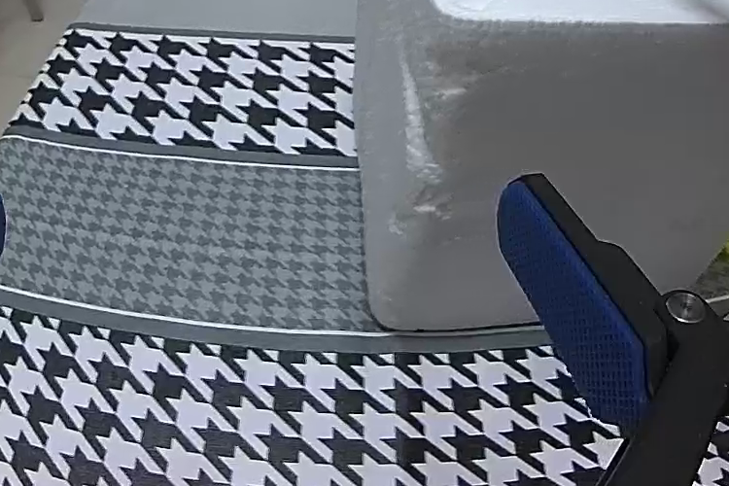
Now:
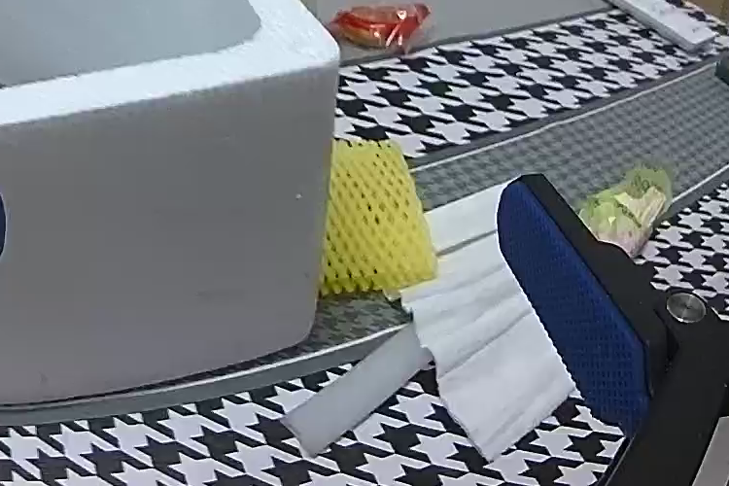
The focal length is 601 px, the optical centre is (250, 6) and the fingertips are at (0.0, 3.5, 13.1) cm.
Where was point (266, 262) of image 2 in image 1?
[694, 202]
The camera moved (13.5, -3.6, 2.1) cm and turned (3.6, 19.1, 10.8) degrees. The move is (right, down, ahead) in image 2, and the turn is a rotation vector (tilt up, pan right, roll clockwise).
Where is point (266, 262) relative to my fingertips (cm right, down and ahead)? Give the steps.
In image 1: (694, 202)
Lens distortion: too large to triangulate
Depth by eye ≈ 21.2 cm
Right of the camera ≈ 0.6 cm
Down from the camera ≈ 9.7 cm
From the fingertips = (right, down, depth) - fingertips = (0.6, 9.7, 21.2) - (0.0, 3.5, 13.1) = (0.6, 6.2, 8.1) cm
Would the fingertips close on that exact spot? no
